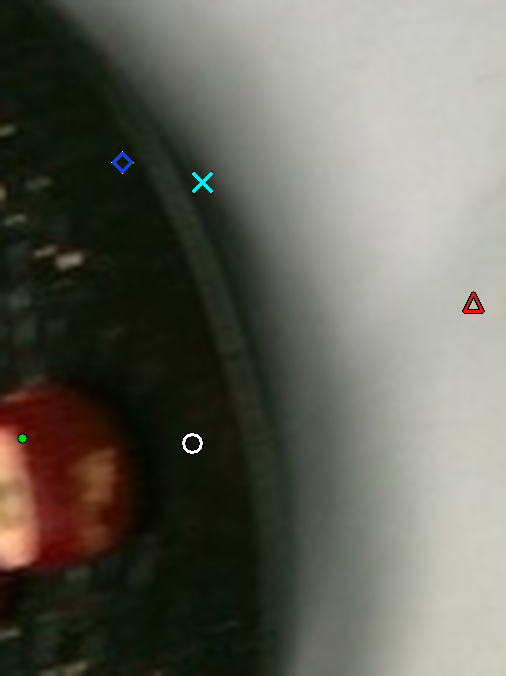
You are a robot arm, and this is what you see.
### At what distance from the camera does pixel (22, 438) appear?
roughly 7 in

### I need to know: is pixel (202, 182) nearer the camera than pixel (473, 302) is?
no

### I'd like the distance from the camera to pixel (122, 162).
roughly 6 in

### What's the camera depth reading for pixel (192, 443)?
roughly 7 in

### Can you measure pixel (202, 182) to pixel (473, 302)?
roughly 2 in

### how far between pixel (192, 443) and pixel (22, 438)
roughly 1 in

